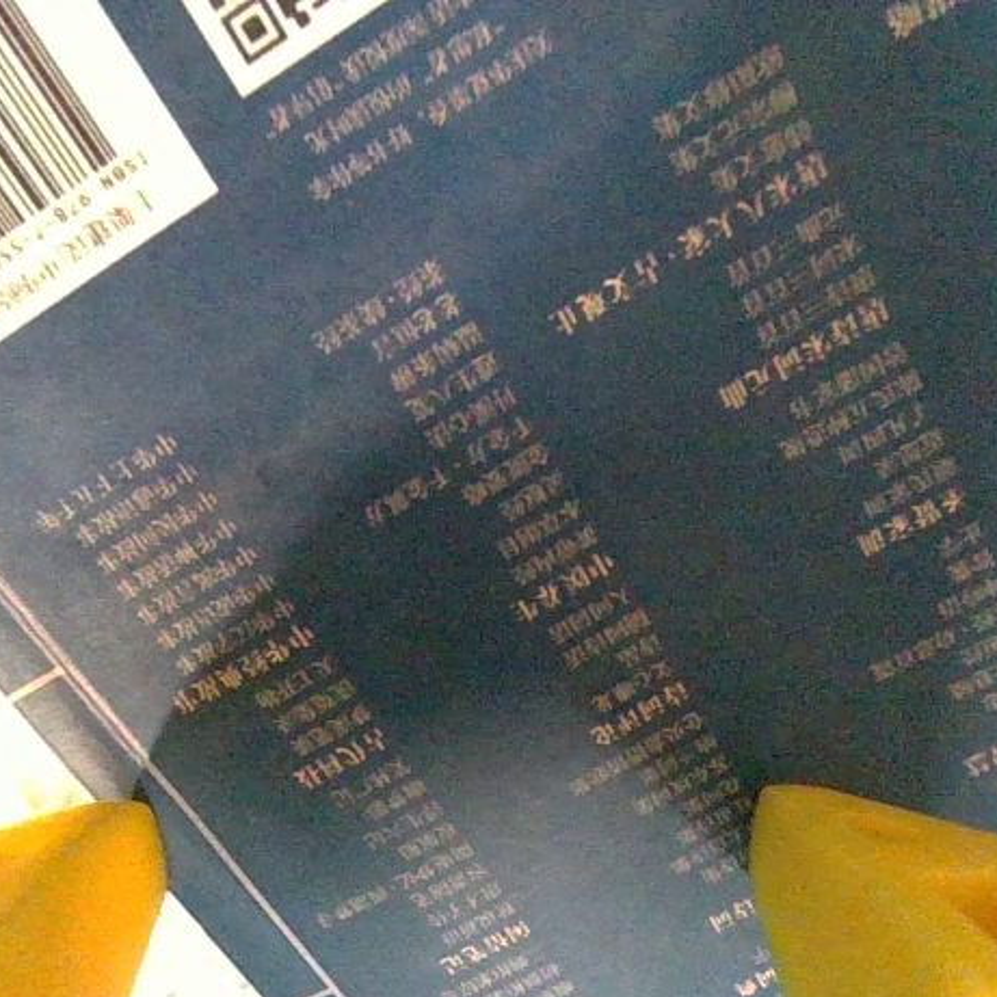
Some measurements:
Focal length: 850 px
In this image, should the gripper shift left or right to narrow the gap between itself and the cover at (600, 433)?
right

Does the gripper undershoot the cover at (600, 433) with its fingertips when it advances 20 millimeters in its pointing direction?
no

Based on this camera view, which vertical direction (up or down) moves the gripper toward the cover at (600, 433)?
up

